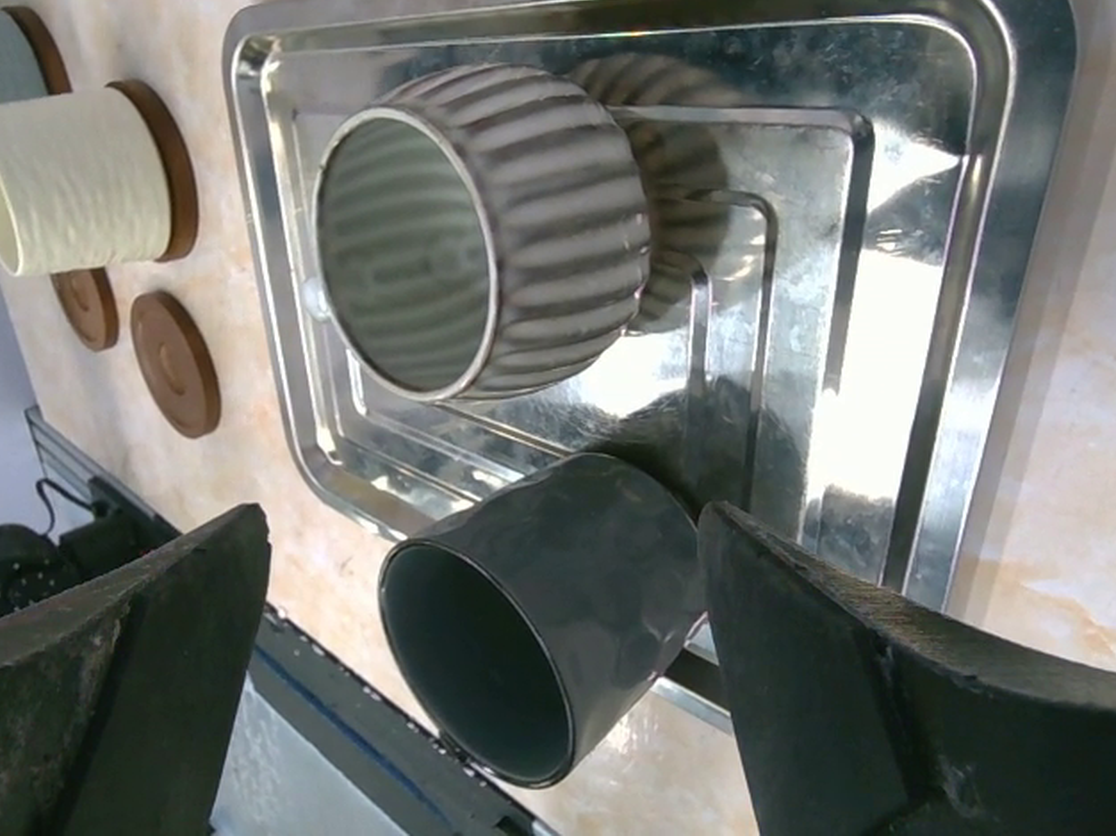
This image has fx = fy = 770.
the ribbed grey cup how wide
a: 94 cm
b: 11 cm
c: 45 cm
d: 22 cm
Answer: b
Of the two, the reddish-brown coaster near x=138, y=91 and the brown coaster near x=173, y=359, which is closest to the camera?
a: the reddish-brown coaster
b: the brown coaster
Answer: a
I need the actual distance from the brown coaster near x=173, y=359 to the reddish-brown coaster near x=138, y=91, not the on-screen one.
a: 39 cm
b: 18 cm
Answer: b
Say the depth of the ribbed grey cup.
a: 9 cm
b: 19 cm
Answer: b
